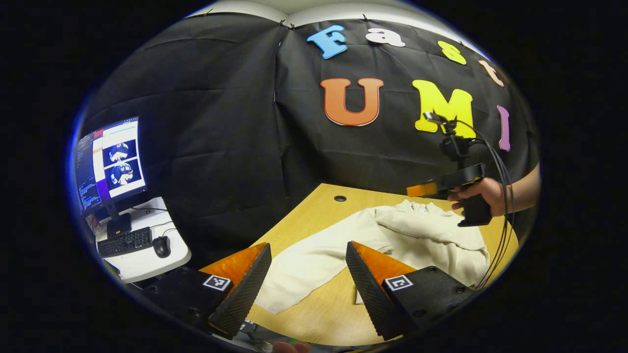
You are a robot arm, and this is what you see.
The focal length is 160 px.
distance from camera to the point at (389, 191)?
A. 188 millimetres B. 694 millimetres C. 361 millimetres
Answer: B
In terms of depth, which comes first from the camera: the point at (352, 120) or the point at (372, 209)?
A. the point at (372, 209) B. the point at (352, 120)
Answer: A
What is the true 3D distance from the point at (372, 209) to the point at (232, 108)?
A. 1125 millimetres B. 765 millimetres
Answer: B
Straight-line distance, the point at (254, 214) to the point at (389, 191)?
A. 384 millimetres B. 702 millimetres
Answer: B
